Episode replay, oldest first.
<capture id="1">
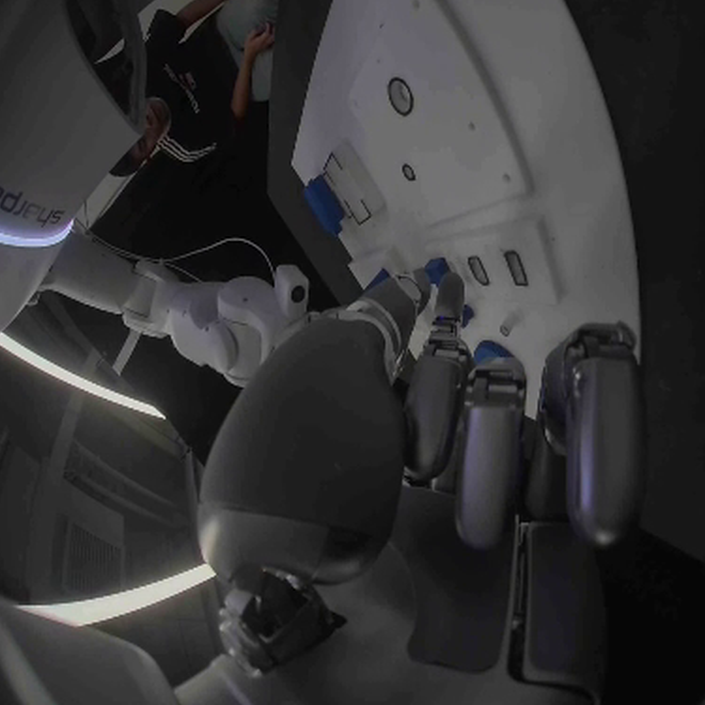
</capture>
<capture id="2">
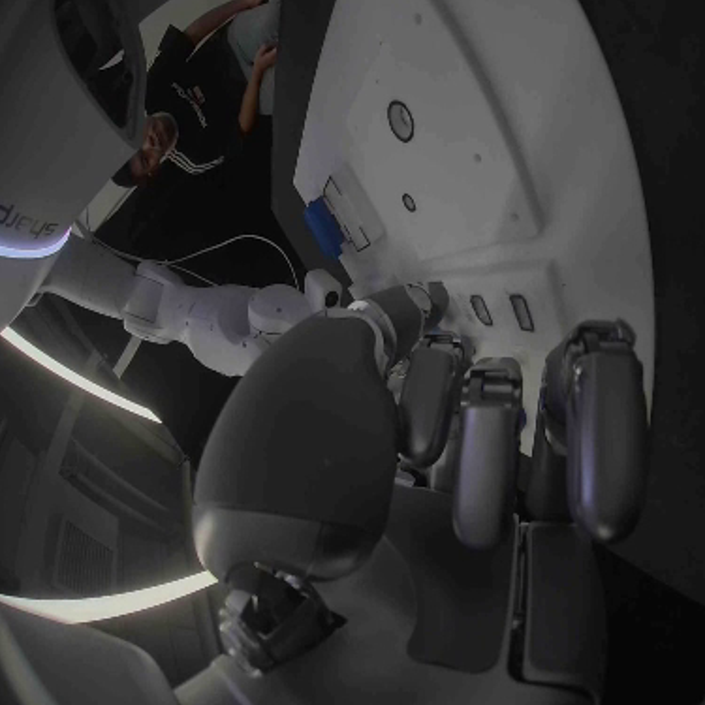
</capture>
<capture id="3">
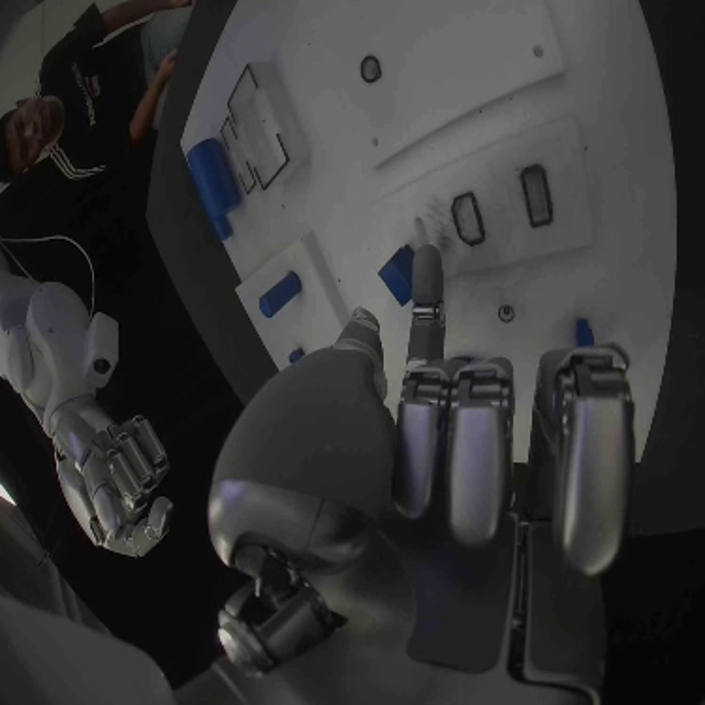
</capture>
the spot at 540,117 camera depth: 0.075 m
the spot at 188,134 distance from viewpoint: 0.220 m
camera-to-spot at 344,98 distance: 0.117 m
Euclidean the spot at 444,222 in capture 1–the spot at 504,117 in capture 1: 0.096 m
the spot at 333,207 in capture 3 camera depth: 0.170 m
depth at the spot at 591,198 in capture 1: 0.080 m
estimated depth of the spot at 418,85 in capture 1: 0.114 m
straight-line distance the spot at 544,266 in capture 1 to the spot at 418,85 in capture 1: 0.117 m
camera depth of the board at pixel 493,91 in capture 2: 0.078 m
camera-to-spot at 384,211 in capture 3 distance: 0.142 m
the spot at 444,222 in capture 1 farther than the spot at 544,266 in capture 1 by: 0.065 m
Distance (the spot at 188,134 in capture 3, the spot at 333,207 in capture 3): 0.218 m
